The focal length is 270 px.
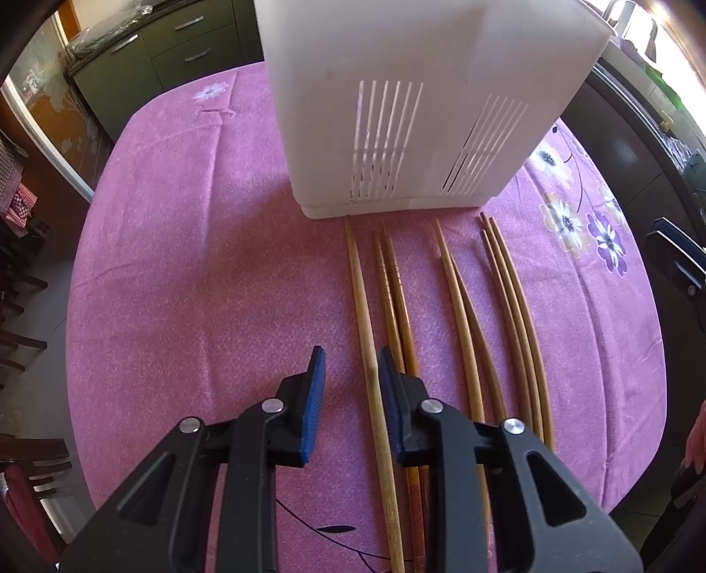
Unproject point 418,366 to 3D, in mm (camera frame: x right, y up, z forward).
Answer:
(36, -41, 137)

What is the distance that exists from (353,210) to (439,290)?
0.07 m

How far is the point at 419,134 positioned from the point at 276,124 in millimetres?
148

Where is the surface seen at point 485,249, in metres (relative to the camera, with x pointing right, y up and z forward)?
(0.088, 0.026, 0.161)

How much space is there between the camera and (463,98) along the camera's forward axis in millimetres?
80

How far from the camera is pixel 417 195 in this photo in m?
0.15

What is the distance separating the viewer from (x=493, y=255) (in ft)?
0.51

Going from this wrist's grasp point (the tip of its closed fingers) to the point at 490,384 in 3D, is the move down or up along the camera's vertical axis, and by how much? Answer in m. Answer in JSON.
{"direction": "down", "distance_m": 0.019}

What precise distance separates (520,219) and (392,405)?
0.17 meters

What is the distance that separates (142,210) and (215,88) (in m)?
0.18

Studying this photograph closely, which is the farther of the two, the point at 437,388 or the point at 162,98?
the point at 162,98

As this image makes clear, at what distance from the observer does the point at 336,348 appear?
0.14 meters

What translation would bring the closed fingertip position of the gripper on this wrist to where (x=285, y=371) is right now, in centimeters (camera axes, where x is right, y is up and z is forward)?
(-3.4, -0.8, 0.4)

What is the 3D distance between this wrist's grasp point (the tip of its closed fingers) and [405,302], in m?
0.04

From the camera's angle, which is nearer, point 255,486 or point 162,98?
point 255,486

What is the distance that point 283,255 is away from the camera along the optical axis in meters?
0.15

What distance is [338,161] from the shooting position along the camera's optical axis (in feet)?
0.37

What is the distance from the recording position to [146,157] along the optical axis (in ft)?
0.60

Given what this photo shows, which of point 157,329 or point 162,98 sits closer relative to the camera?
point 157,329

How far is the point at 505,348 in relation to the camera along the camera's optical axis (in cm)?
14.2

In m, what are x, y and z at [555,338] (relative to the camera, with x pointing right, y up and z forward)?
(0.141, -0.034, 0.145)

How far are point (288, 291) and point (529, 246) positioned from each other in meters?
0.17

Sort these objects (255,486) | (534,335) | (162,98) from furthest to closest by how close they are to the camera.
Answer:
(162,98) → (534,335) → (255,486)

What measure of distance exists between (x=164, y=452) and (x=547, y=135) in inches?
15.99

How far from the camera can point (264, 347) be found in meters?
0.14

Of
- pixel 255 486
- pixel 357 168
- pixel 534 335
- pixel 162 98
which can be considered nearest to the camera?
pixel 255 486

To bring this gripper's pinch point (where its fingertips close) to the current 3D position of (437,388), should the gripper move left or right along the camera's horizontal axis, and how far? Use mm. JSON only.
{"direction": "right", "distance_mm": 47}
